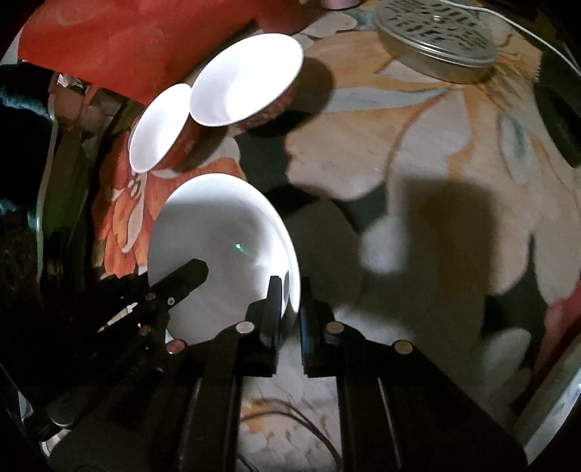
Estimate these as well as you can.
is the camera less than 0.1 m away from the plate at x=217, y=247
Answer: no
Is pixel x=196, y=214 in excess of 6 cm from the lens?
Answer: yes
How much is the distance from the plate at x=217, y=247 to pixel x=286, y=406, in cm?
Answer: ~15.9 cm
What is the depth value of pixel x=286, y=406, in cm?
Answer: ~16.1 cm
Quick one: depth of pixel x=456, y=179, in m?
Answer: ~0.131 m
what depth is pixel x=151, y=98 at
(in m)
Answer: ~0.267 m
